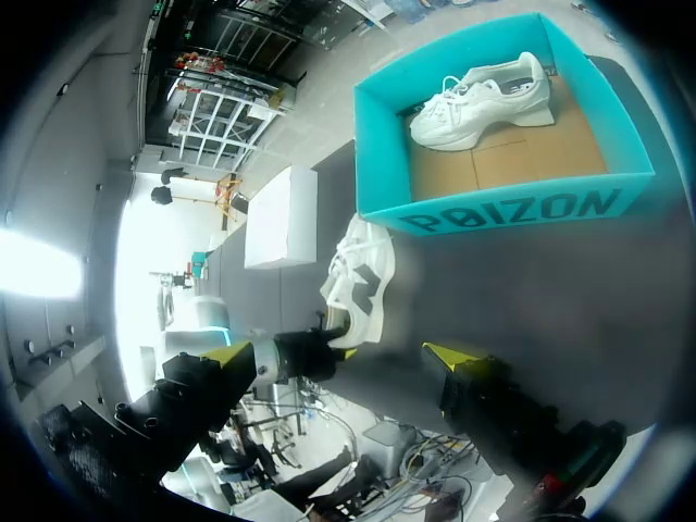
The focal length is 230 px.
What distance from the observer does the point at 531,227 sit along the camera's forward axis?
0.26 meters

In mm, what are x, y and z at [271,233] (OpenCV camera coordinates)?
(-217, -91, 692)

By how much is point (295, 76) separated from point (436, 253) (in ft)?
12.98

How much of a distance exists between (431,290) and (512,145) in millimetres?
305

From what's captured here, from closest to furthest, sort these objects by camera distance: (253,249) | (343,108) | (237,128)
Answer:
(253,249)
(343,108)
(237,128)

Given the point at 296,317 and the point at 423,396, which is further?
the point at 296,317

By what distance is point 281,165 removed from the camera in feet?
9.19

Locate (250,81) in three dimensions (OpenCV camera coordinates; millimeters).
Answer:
(-1283, -2585, 2323)

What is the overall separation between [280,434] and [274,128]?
4650 millimetres

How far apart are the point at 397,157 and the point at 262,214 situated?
533 millimetres

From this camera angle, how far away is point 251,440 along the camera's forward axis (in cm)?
216.1

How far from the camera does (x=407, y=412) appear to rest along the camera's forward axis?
397 mm

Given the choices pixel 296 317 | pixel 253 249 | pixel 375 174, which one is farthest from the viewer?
pixel 253 249

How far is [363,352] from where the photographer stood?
507mm

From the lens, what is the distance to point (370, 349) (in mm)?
493

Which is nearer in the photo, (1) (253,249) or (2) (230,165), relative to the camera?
(1) (253,249)

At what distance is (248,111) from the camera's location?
2781mm

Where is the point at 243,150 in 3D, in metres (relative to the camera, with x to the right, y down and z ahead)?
(-1.956, -2.239, 3.916)

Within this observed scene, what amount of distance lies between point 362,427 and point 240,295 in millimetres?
1339

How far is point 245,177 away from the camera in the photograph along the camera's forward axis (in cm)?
405.3

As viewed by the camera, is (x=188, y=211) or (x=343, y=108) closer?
(x=343, y=108)

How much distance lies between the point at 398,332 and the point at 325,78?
9.900 feet

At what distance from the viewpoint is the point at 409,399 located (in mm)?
399
